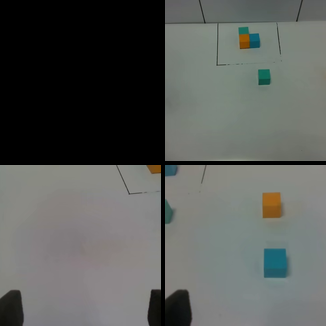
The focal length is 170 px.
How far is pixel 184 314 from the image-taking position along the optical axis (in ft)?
0.326

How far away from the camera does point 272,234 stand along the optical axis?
44.2 cm

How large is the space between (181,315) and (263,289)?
0.288 m

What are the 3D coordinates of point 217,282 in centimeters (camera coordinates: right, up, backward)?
(-6.3, -8.4, -38.9)

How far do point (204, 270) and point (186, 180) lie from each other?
1.162 ft

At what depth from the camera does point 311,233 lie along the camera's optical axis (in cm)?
43.2

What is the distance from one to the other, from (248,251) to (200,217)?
186 mm

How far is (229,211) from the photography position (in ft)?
1.631

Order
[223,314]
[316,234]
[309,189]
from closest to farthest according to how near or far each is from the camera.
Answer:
[223,314], [316,234], [309,189]

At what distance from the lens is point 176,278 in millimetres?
405

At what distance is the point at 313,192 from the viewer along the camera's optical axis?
0.506 metres

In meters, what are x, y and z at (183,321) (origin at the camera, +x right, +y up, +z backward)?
(-0.035, -0.042, -0.098)

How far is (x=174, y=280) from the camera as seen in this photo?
402 mm

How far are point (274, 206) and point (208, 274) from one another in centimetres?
23.5

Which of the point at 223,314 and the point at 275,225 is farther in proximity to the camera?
the point at 275,225

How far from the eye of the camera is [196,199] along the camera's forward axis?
1.762ft

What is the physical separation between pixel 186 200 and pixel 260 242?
288mm

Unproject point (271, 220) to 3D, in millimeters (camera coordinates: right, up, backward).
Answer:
(74, 71, -466)

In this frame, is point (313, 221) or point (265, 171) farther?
point (265, 171)

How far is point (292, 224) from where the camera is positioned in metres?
0.451

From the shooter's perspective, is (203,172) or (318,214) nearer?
(318,214)

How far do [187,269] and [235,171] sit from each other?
379mm

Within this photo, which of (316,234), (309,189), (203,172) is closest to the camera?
(316,234)
